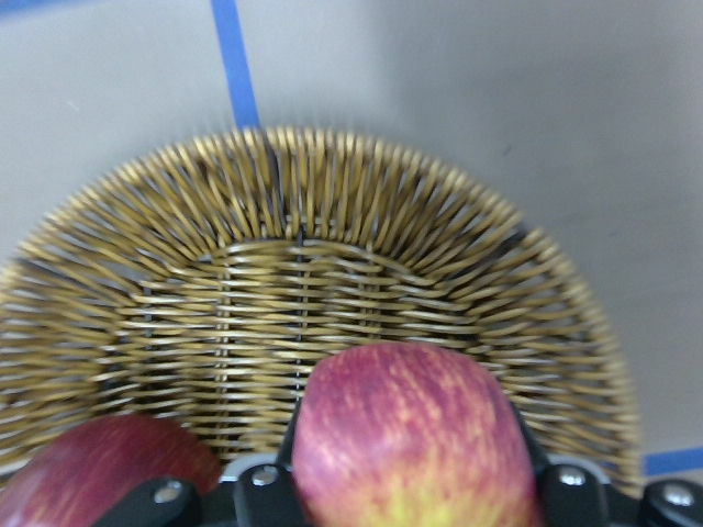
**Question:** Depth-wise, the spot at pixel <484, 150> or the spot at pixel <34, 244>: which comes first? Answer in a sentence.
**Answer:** The spot at pixel <484, 150> and the spot at pixel <34, 244> differ in depth, and the closer of them is the spot at pixel <34, 244>.

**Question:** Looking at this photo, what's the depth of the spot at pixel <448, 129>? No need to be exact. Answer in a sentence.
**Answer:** The camera sees the spot at pixel <448, 129> at a depth of 23 centimetres.

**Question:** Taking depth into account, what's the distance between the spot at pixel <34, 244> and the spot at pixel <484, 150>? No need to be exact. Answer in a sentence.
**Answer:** From the spot at pixel <34, 244> to the spot at pixel <484, 150> it is 19 centimetres.

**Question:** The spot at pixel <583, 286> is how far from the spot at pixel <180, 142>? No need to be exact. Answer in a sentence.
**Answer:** Measured in 3D, the distance from the spot at pixel <180, 142> to the spot at pixel <583, 286> is 19 centimetres.

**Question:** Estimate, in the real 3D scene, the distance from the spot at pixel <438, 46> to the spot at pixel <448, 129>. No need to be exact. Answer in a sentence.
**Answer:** The distance of the spot at pixel <438, 46> from the spot at pixel <448, 129> is about 4 centimetres.

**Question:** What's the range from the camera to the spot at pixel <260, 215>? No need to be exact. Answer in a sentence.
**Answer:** The distance from the camera to the spot at pixel <260, 215> is 21 centimetres.

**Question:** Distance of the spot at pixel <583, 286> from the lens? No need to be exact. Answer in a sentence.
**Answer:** The spot at pixel <583, 286> has a depth from the camera of 23 centimetres.

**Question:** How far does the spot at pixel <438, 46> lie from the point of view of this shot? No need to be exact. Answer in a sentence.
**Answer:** From where the picture was taken, the spot at pixel <438, 46> is about 23 centimetres away.

